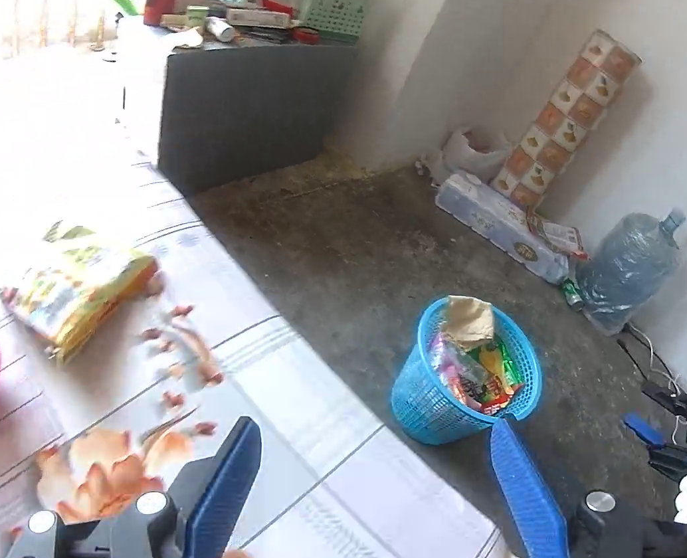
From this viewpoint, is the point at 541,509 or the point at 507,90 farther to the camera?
the point at 507,90

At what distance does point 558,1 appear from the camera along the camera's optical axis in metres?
1.106

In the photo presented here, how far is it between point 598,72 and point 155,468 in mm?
1383

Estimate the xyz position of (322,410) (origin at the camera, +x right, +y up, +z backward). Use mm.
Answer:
(-13, -74, -223)

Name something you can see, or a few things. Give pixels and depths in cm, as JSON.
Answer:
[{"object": "blue basket", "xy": [414, 393], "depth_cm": 67.4}, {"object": "grey cabinet", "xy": [249, 110], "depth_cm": 92.9}]

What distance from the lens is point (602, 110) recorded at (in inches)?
40.90

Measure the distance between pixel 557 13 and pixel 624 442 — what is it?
1.497m

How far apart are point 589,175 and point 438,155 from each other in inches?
22.59

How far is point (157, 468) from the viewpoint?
172mm

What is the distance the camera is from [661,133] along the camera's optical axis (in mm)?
1028

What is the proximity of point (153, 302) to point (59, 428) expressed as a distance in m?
0.098

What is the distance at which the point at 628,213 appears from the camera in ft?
3.980

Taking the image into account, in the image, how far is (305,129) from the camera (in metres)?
1.133

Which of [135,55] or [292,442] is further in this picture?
[135,55]

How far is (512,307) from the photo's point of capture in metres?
1.109

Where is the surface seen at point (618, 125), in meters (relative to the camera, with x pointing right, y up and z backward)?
(0.950, 0.578, -1.133)

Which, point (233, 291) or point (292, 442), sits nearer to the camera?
point (292, 442)

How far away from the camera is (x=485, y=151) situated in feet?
4.810
